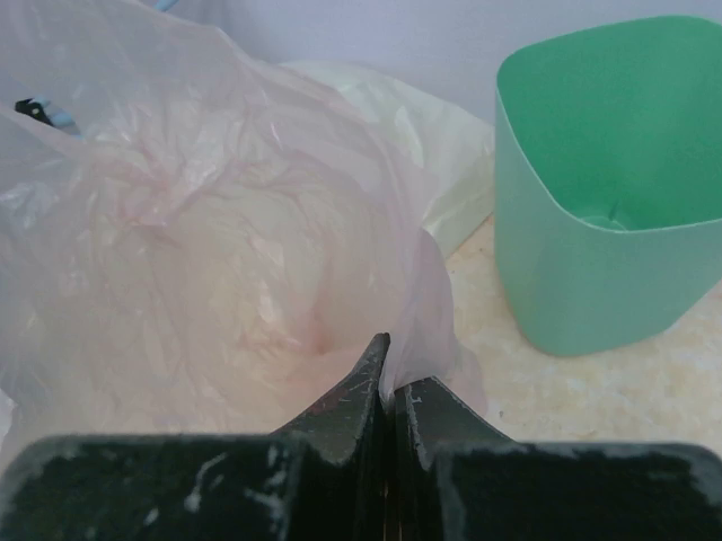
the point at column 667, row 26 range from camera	15.4 in
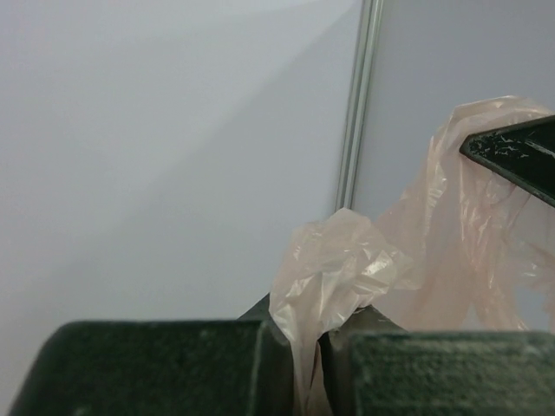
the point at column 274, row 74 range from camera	23.8 in
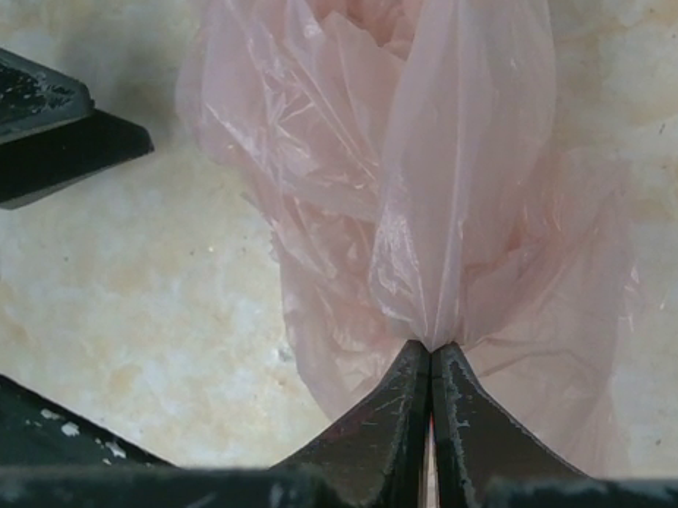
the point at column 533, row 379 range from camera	10.0 in
